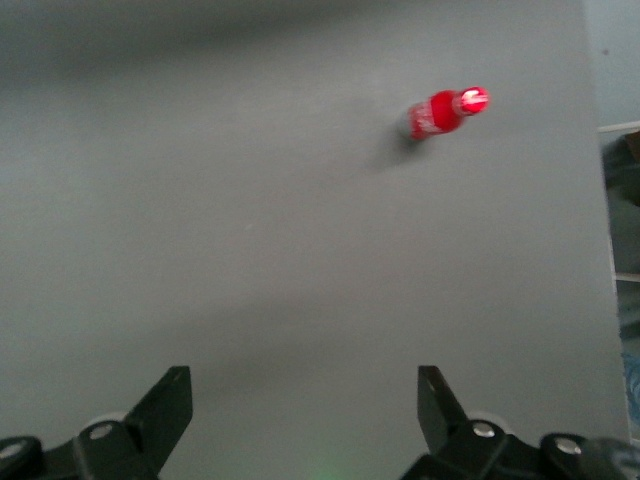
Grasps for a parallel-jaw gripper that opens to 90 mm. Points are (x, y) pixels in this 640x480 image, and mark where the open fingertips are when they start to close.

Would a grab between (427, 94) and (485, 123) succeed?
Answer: Yes

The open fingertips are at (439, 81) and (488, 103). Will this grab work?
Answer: Yes

